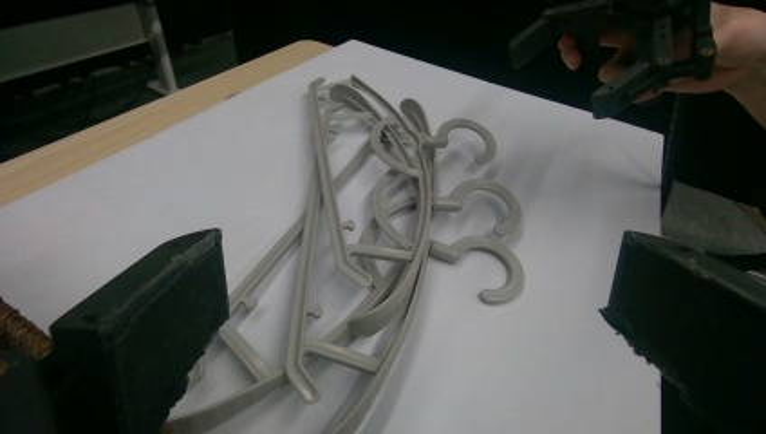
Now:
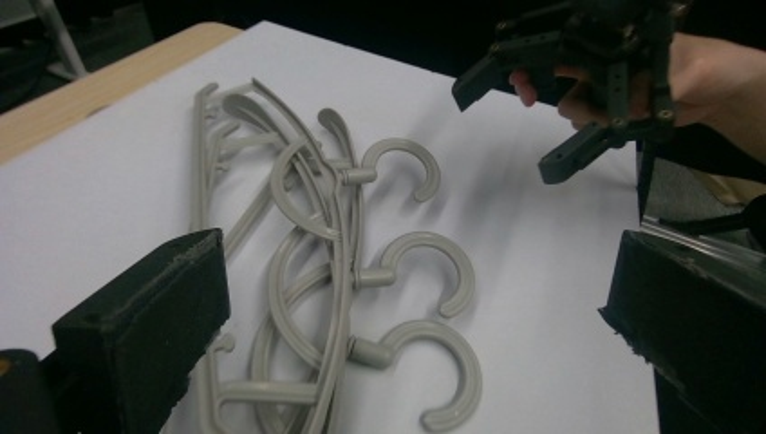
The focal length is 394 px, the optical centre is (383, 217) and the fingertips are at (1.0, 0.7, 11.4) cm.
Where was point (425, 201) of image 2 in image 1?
[485, 164]
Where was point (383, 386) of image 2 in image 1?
[452, 274]
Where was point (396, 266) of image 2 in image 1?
[463, 200]
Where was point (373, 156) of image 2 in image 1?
[445, 129]
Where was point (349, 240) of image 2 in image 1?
[429, 180]
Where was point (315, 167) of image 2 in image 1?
[401, 135]
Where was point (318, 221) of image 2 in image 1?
[406, 167]
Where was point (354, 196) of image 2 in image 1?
[430, 157]
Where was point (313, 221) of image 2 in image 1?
[402, 166]
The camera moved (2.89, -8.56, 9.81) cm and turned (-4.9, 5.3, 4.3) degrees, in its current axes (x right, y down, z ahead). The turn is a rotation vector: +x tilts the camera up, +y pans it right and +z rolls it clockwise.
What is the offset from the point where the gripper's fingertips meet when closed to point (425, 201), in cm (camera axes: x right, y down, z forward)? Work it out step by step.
Match in image 1: (485, 164)
Lens distortion: small
With the camera's turn undone = (485, 164) rotated by (4.9, -5.3, -4.3) degrees = (443, 124)
Shift in y = 124 - 201 = -77 px
Pixels from centre = 124 - 217 = -93 px
Depth = (focal length × move down - pixels from centre × move ahead) / shift = (394 × (-8.56) - (-93) × 9.81) / (-77) = (-3372.64 - (-912.33)) / (-77) = -2460.31 / (-77) = 32.0 cm
Right of the camera = (x - centre x) × depth / focal length = (425 - 383) × 32.0 / 394 = 3.4 cm
Down from the camera = (y - centre y) × depth / focal length = (201 - 217) × 32.0 / 394 = -1.3 cm
From the fingertips = (right, down, depth) - fingertips = (3.4, -1.3, 32.0) - (1.0, 0.7, 11.4) = (2.4, -2.0, 20.6) cm
Is that point where the fingertips would close? no
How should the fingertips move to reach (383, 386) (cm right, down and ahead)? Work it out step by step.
Match in image 1: (452, 274)
Lens distortion: small
With the camera's turn undone = (452, 274) rotated by (4.9, -5.3, -4.3) degrees = (417, 236)
Shift in y = 236 - 386 = -150 px
Pixels from centre = 236 - 217 = 19 px
Depth = (focal length × move down - pixels from centre × move ahead) / shift = (394 × (-8.56) - 19 × 9.81) / (-150) = (-3372.64 - 186.39) / (-150) = -3559.03 / (-150) = 23.7 cm
Right of the camera = (x - centre x) × depth / focal length = (383 - 383) × 23.7 / 394 = 0.0 cm
Down from the camera = (y - centre y) × depth / focal length = (386 - 217) × 23.7 / 394 = 10.2 cm
From the fingertips = (right, down, depth) - fingertips = (0.0, 10.2, 23.7) - (1.0, 0.7, 11.4) = (-1.0, 9.5, 12.3) cm
Is that point where the fingertips would close? no
